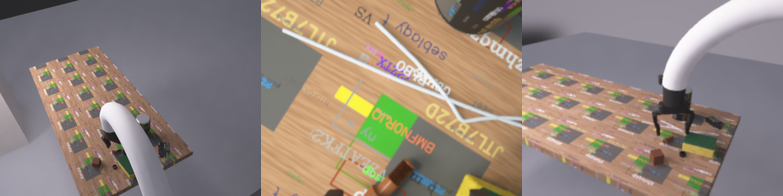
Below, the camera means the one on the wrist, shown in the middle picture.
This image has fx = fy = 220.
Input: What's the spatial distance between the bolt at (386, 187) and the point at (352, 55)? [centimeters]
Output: ~10.5 cm
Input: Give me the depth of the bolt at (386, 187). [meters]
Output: ~0.161 m
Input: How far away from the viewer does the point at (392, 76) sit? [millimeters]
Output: ~175 mm
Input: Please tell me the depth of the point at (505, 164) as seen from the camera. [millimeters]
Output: ~176 mm
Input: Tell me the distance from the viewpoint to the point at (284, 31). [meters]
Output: ~0.176 m
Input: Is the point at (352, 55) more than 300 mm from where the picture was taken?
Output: no
